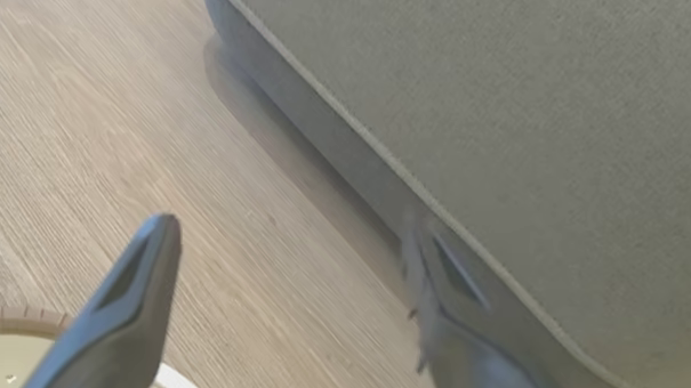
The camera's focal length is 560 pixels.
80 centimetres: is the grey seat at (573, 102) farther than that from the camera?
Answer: Nope
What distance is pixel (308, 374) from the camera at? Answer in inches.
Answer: 17.8 inches
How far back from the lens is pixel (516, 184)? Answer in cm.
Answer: 40.3 centimetres
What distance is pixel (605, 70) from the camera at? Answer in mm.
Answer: 343 millimetres
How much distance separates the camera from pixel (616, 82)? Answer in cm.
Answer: 34.2 centimetres
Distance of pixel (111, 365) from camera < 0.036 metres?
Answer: Nope
